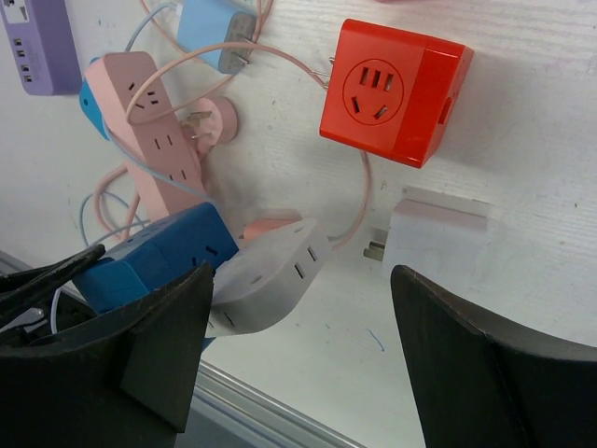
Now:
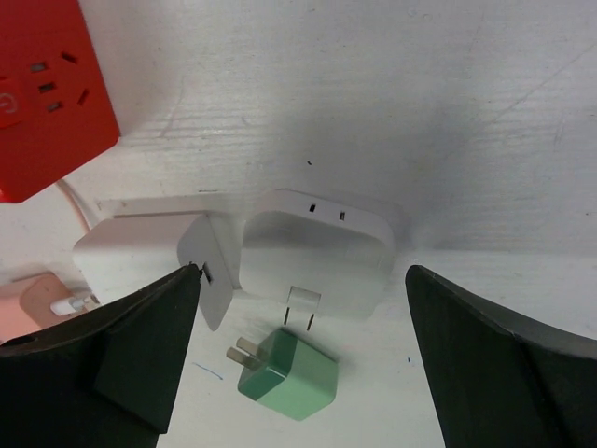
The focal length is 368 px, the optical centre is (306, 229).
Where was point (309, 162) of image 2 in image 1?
[575, 205]
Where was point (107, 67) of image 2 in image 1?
[462, 102]
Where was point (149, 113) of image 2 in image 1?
[472, 138]
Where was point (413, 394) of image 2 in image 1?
hidden
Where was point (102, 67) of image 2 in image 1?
[458, 101]
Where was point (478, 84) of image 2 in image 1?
out of view
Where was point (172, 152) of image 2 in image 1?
[470, 167]
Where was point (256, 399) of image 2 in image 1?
hidden
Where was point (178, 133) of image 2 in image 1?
[485, 156]
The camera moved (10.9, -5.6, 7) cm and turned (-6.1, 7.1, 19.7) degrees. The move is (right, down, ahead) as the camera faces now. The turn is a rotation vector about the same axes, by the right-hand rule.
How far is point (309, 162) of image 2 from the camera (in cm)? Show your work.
Match in image 1: (575, 205)
Lens distortion: small
Without the rotation = (575, 205) rotated by (6.1, -7.1, -19.7) degrees = (488, 91)
Shift in x = 488 − 309 = 179 px
Pixels from centre = 488 − 306 = 182 px
Depth = (focal length × move right − pixels from centre × move ahead) ÷ shift = (368 × 10.9 − 182 × 7) ÷ 179 = (4011.2 − 1274) ÷ 179 = 2737.2 ÷ 179 = 15.3 cm
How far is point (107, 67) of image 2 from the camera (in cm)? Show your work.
Match in image 1: (462, 102)
Lens distortion: small
Without the rotation = (462, 102) rotated by (6.1, -7.1, -19.7) degrees = (359, 24)
Shift in x = 359 − 107 = 252 px
Pixels from centre = 359 − 306 = 53 px
Depth = (focal length × move right − pixels from centre × move ahead) ÷ shift = (368 × 10.9 − 53 × 7) ÷ 252 = (4011.2 − 371) ÷ 252 = 3640.2 ÷ 252 = 14.4 cm
